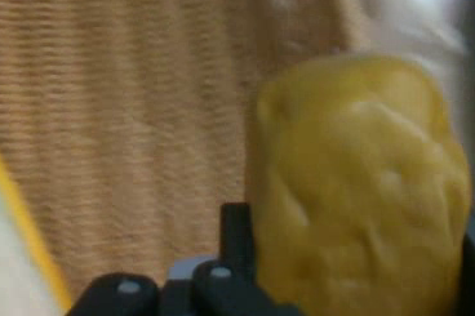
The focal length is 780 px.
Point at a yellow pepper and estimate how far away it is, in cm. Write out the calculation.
Position in the image: (362, 191)
Edge pixels: (249, 201), (469, 212)
Span in pixels = sqrt((469 - 249)^2 + (212 - 201)^2) = 220 px
Physical span: about 4.4 cm
Distance = focal length * physical span / span in pixels = 780 * 4.4 / 220 = 15.6 cm
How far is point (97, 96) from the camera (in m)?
0.401
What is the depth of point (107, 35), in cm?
40.8
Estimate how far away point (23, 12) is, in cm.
41.0
